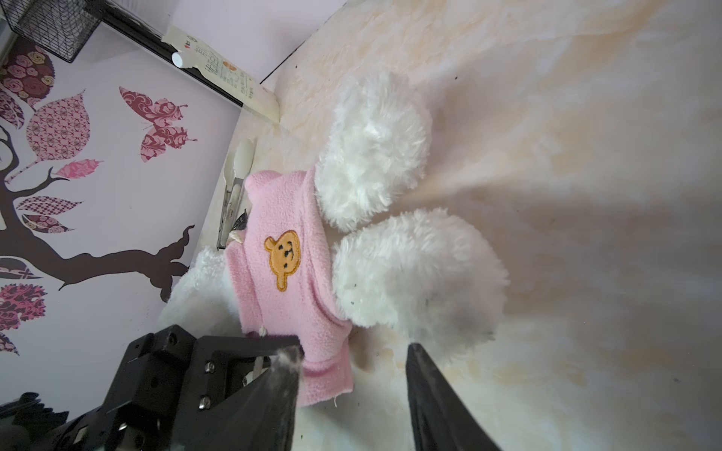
Q: Given the gripper's current pointing direction, how far ahead of the fingertips is the teddy bear at pixel (x=414, y=273)? In cm, please.
A: 2.9 centimetres.
Q: Estimate the straight-line distance from the gripper tips to the pink hoodie at pixel (x=279, y=265). In cm, please.
A: 9.9 centimetres.
Q: For the fingers to point straight at the teddy bear at pixel (x=414, y=273), how much horizontal and vertical travel is needed? In cm, please.
A: Right 3.1 centimetres / up 1.3 centimetres.
